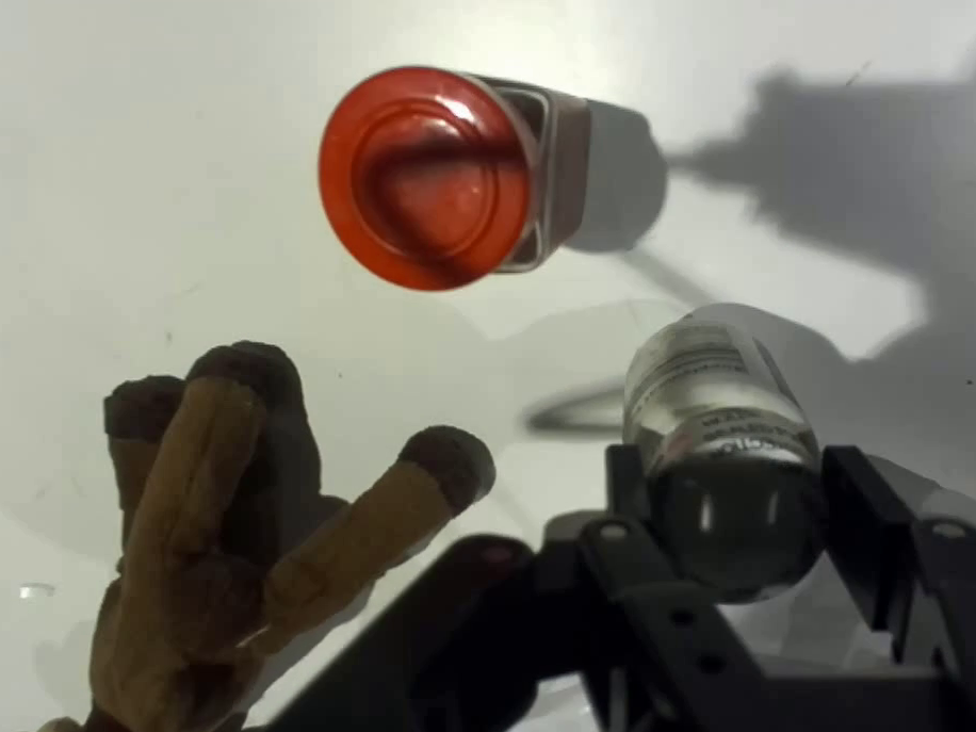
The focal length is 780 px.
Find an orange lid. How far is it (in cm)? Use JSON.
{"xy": [426, 145], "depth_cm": 15.4}
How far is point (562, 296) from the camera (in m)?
0.273
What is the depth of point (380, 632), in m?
0.101
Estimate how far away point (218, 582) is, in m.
0.241
